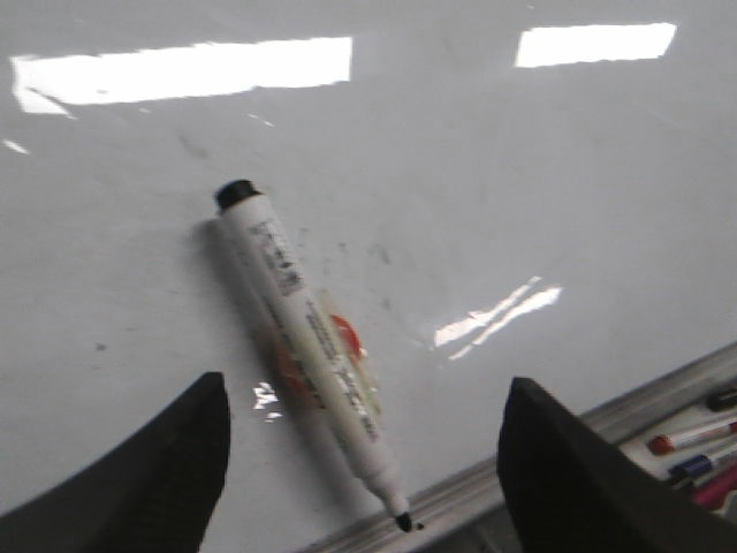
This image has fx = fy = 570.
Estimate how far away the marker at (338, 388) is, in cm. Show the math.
Physical span ~ 12.8 cm
Opposite edges: (228, 184), (412, 526)
Span in pixels = sqrt((412 - 228)**2 + (526 - 184)**2) = 388 px
Depth = focal length * physical span / span in pixels = 570 * 12.8 / 388 = 18.8 cm
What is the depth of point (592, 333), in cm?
27.7
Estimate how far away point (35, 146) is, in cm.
17.6
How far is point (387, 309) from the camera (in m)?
0.226
